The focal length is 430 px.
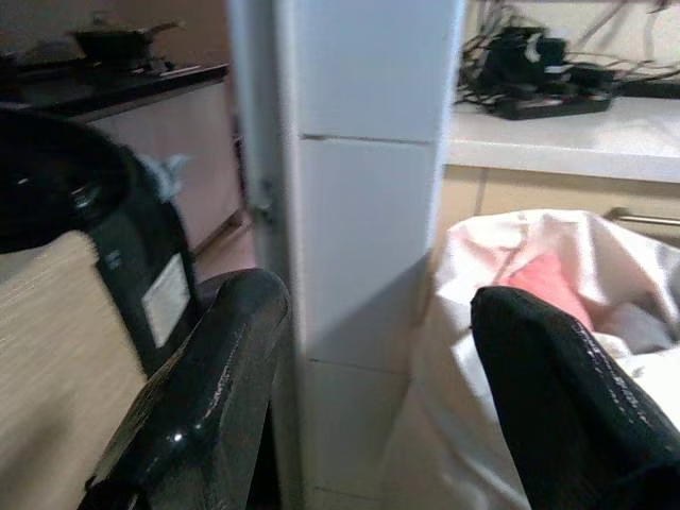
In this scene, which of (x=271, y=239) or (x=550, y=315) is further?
(x=271, y=239)

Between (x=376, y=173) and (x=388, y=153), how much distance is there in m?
0.022

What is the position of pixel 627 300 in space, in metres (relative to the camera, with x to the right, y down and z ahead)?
(0.337, 0.053, 0.513)

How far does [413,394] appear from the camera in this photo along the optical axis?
1.465 ft

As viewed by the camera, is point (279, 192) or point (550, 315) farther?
point (279, 192)

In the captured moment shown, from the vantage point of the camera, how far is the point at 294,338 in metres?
0.519

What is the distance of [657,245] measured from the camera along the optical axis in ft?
1.609

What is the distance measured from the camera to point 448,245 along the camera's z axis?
418 mm

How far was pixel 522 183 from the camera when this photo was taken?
589 mm

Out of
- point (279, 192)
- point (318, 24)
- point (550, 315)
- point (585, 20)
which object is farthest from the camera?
point (585, 20)

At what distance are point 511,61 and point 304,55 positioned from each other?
0.617 meters

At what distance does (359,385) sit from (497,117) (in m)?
0.475

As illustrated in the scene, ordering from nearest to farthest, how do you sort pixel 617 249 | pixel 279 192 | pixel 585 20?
pixel 279 192 → pixel 617 249 → pixel 585 20

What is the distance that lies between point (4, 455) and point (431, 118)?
34.0 centimetres

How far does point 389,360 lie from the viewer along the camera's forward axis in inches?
20.24

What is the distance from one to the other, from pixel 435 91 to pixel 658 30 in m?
0.832

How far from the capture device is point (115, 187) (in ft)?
0.998

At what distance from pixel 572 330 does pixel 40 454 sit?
0.215 meters

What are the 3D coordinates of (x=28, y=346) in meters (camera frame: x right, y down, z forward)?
(-0.137, 0.039, 0.184)

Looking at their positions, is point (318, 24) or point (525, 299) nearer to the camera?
point (525, 299)

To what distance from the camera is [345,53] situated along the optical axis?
343 mm

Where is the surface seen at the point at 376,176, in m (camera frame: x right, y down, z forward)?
(0.029, -0.072, 0.397)

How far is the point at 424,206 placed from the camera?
1.327 ft
